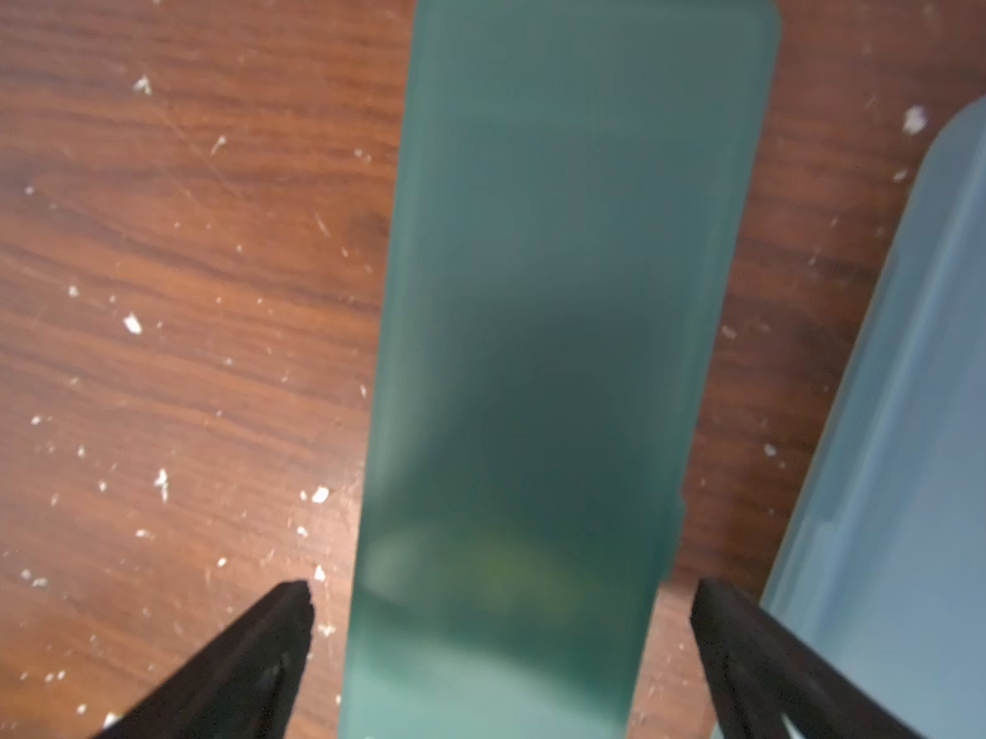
**In image space from the wrist cam, does the gripper go up or down toward the teal case @ 584,111?
A: down
B: up**
B

**To center the gripper on the teal case @ 584,111, go left or right?
A: left
B: right**
B

**Find the depth of the teal case @ 584,111.
A: 19 cm
B: 9 cm**
B

